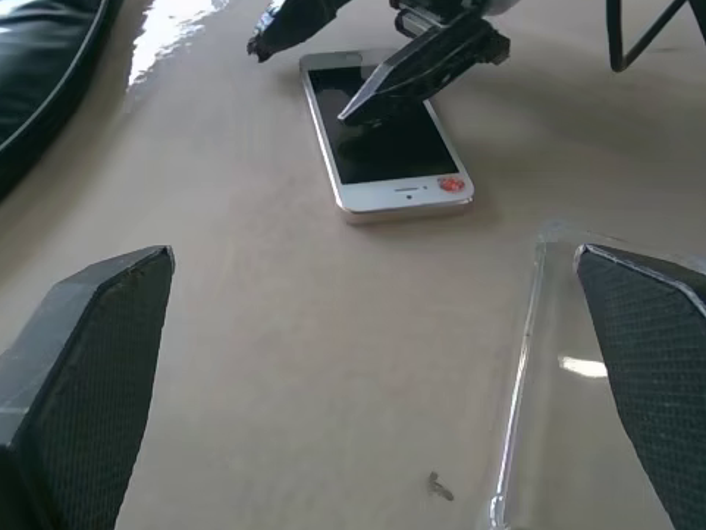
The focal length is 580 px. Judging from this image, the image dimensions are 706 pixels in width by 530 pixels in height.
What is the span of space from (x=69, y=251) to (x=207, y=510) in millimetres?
113

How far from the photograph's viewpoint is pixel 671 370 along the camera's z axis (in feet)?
0.259

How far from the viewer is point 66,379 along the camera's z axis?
0.062m

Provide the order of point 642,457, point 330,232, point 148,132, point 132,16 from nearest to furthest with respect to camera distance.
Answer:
point 642,457 < point 330,232 < point 148,132 < point 132,16

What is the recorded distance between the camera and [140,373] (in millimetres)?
84

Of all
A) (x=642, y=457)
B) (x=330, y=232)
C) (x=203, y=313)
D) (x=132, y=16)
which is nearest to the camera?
(x=642, y=457)

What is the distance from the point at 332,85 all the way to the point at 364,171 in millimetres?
63

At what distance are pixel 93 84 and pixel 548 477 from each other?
0.267 meters

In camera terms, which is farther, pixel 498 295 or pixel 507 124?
pixel 507 124

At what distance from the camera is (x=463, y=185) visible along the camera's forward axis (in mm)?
243

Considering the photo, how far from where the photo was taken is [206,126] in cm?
26.5

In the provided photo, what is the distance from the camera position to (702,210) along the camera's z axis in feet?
0.808

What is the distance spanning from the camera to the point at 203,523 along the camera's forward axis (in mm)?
155

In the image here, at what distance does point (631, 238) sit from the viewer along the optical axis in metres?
0.234

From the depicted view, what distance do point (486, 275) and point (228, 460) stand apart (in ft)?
0.368

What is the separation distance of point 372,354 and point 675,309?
4.90 inches

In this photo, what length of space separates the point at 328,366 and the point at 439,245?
6.9 cm

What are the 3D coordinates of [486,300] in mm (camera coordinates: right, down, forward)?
(47, 12, 211)

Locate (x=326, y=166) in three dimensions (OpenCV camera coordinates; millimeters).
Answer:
(-12, -43, 251)

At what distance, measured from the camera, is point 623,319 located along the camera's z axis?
9.2cm

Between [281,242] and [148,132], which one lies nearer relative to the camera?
[281,242]

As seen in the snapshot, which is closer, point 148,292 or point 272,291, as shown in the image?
point 148,292

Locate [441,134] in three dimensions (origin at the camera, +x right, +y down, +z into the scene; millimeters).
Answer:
(40, -59, 263)
